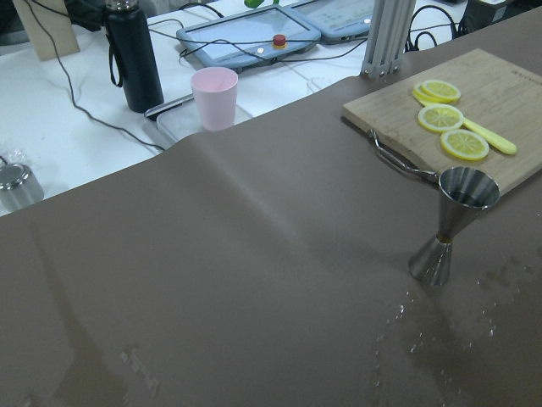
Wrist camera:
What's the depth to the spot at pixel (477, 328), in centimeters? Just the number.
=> 35.7
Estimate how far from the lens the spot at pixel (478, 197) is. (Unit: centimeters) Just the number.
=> 33.3
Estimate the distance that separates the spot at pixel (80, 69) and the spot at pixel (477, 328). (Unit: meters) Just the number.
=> 0.926
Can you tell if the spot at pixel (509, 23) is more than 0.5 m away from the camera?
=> Yes
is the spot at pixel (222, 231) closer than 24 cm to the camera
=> No
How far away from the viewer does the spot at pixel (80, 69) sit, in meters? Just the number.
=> 0.896
